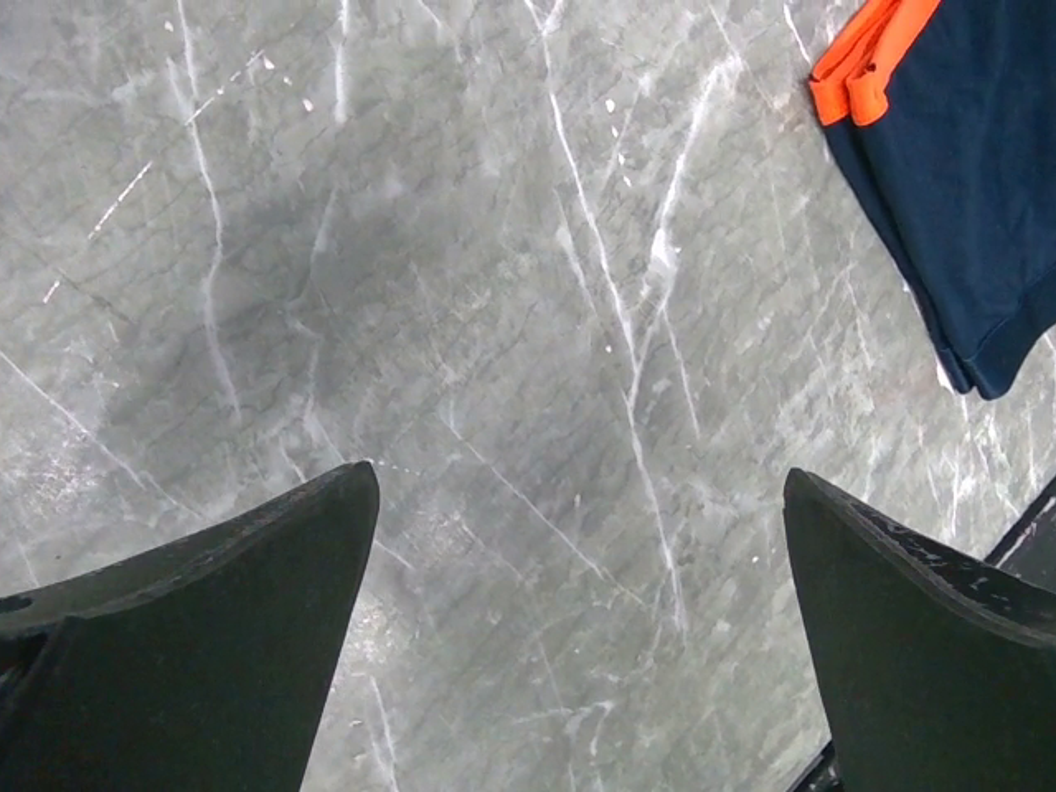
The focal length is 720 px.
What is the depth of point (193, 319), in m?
0.22
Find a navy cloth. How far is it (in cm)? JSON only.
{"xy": [985, 172], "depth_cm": 36.8}
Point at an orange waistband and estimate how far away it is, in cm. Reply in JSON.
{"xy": [853, 70], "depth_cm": 31.5}
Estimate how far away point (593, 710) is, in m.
0.30
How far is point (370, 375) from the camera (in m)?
0.25
